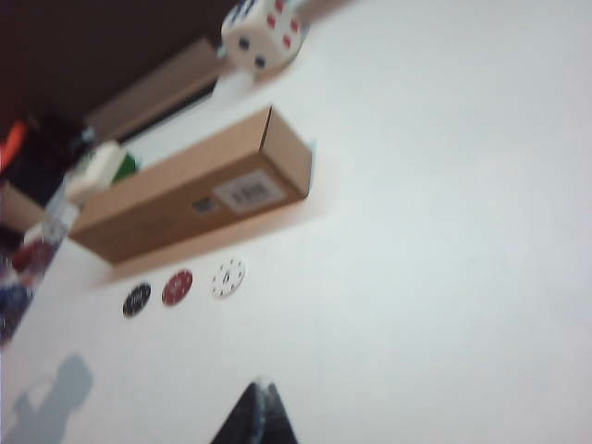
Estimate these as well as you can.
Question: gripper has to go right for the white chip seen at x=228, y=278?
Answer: No.

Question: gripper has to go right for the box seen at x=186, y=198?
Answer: No.

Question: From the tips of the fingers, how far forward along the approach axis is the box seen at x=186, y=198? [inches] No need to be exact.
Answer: The box seen at x=186, y=198: 11 in.

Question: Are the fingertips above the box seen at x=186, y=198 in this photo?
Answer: No.

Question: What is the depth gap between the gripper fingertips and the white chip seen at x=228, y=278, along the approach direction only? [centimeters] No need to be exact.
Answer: About 23 cm.

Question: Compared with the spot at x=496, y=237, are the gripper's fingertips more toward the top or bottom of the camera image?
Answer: The gripper's fingertips are nearer the bottom of the camera image than the spot at x=496, y=237.

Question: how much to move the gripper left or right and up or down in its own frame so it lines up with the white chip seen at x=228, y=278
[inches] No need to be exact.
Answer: It's 2 in to the left and 6 in down in the gripper's frame.

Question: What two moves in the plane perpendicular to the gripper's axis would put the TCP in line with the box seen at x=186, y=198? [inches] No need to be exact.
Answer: To center the box seen at x=186, y=198 on the tool axis, the gripper moves 4 in to the left and 4 in down.

